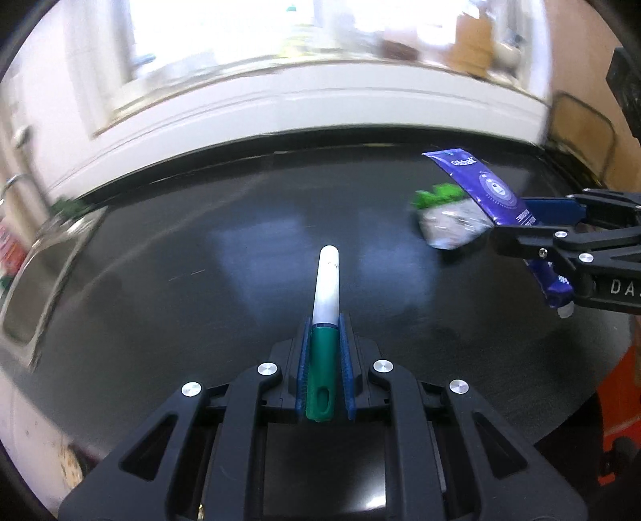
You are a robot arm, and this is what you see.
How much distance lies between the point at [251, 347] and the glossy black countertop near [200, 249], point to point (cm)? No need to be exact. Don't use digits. fifteen centimetres
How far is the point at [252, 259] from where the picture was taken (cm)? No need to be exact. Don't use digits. twenty-six centimetres
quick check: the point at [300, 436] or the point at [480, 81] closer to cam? the point at [300, 436]
